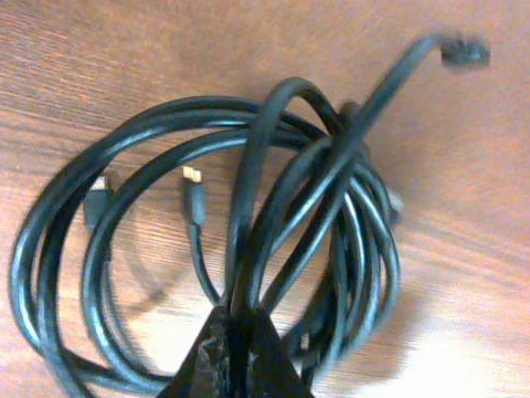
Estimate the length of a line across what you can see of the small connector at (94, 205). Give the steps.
Real size ≈ 2.8 cm
Opposite edges: (86, 225), (107, 176)
Size in pixels = √((107 − 86)² + (225 − 176)²) = 53 px
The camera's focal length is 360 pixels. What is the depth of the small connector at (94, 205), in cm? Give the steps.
Depth = focal length × real size ÷ size in pixels = 360 × 2.8 ÷ 53 = 19.0 cm
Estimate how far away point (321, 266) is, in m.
0.246
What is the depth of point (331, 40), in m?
0.221
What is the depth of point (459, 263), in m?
0.280
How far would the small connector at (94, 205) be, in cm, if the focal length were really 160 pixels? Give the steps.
Depth = focal length × real size ÷ size in pixels = 160 × 2.8 ÷ 53 = 8.5 cm
